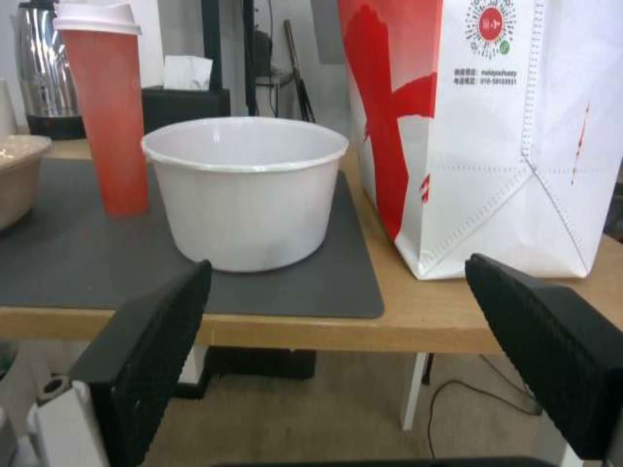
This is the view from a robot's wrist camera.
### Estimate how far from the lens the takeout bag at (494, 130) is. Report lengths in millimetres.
That's 307 mm.

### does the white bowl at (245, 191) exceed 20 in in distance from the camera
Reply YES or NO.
NO.

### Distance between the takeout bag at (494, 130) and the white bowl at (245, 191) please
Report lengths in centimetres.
roughly 24.5 cm

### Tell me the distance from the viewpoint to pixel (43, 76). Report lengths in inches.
It's about 28.1 in away.

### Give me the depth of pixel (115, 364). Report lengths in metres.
Somewhere near 0.070 m.

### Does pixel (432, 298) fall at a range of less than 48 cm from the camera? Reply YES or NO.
YES.

